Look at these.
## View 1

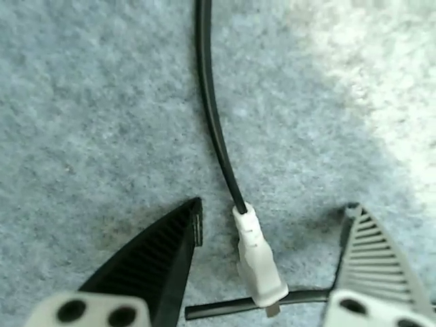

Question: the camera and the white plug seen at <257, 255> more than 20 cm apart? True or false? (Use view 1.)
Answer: False

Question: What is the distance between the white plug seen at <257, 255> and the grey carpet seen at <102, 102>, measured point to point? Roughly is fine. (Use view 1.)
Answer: 8 cm

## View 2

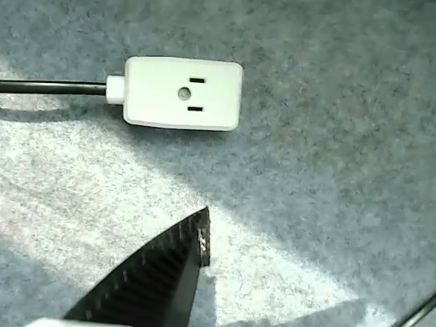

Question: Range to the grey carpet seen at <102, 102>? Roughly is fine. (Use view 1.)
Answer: 10 cm

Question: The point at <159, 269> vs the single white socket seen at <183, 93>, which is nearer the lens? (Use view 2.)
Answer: The point at <159, 269>

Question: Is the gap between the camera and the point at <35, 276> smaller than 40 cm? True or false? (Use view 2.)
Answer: True

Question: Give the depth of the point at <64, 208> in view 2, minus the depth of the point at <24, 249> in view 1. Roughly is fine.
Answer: 4 cm

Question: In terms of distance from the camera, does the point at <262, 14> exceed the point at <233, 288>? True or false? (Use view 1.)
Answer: False

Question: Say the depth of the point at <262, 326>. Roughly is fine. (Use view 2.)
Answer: 20 cm

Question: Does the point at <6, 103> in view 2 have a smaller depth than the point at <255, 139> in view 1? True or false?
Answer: False

